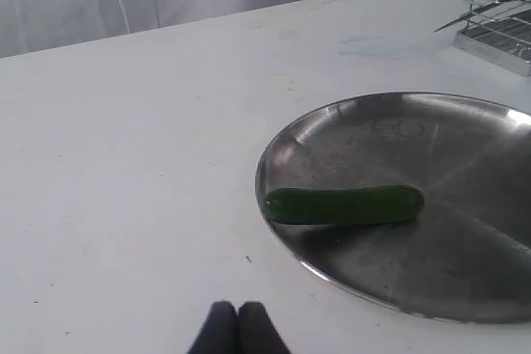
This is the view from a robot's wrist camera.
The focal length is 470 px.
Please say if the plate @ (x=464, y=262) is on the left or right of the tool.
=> Right
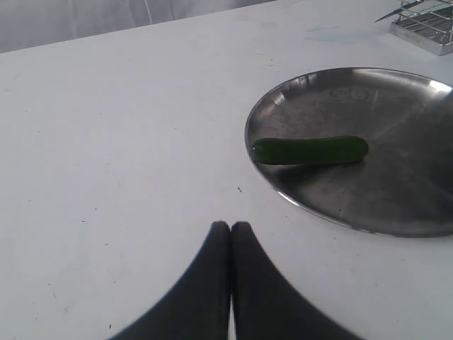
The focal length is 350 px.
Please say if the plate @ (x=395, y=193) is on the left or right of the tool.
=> Right
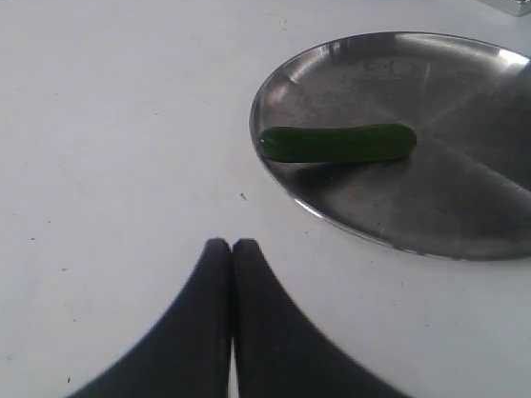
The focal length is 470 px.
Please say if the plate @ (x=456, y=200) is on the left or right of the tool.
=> Right
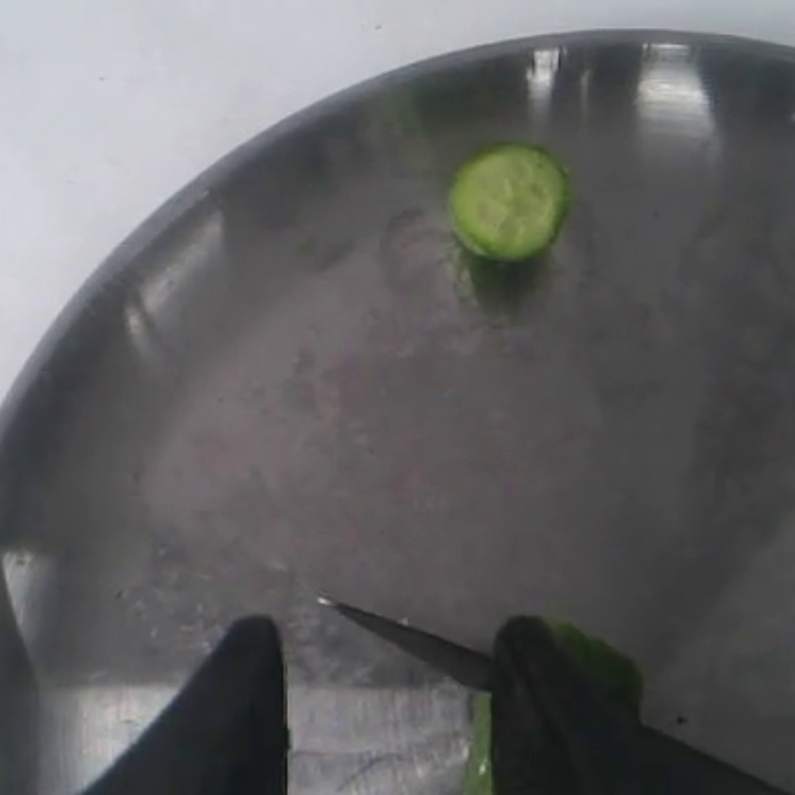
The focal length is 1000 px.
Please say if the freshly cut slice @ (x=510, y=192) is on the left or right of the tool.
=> Right
